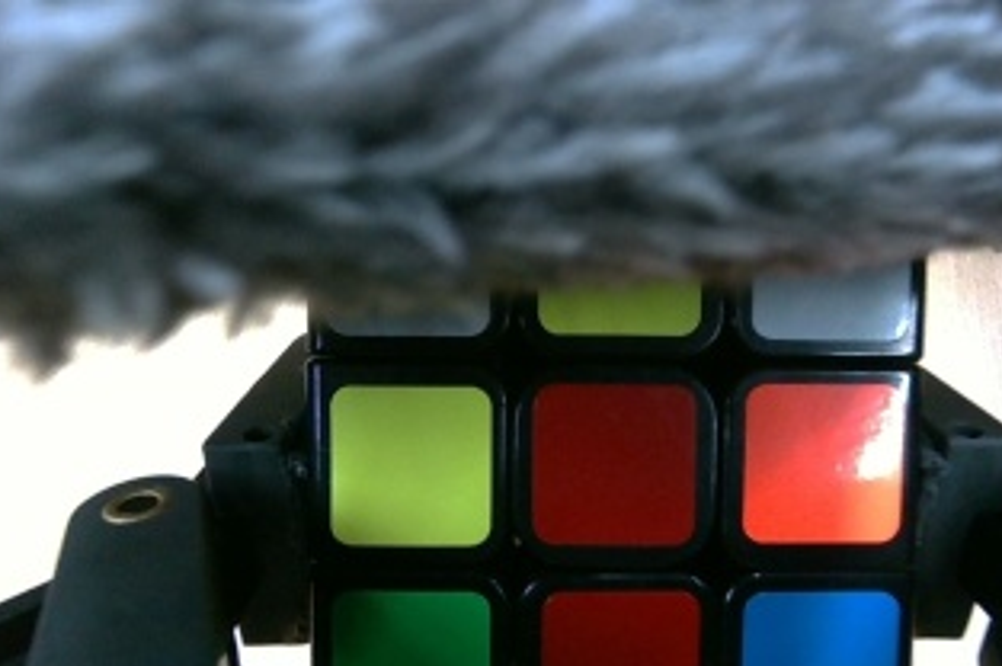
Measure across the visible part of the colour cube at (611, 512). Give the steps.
Actual size ≈ 6.4 cm
Edge pixels: (312, 512), (913, 512)
Apparent size = 913 − 312 = 601 px
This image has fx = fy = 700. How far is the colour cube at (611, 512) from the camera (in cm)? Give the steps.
Depth = focal length × actual size ÷ apparent size = 700 × 6.4 ÷ 601 = 7.5 cm
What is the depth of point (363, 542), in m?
0.075
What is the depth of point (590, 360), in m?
0.072
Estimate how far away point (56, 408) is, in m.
0.227
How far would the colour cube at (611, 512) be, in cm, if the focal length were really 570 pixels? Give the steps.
Depth = focal length × actual size ÷ apparent size = 570 × 6.4 ÷ 601 = 6.1 cm
